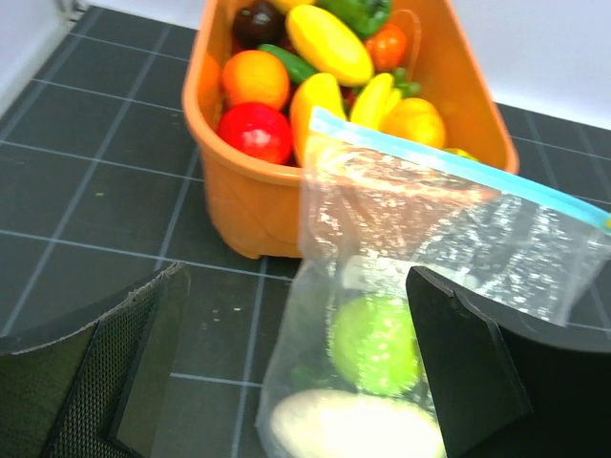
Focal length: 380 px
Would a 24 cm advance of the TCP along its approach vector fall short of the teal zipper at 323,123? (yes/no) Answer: No.
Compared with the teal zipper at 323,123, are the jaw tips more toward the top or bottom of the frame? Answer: Bottom.
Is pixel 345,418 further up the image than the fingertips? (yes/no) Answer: No.
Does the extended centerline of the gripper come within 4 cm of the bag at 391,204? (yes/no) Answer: No.
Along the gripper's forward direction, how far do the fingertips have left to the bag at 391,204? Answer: Roughly 3.9 in.
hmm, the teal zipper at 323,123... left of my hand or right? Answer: Right.
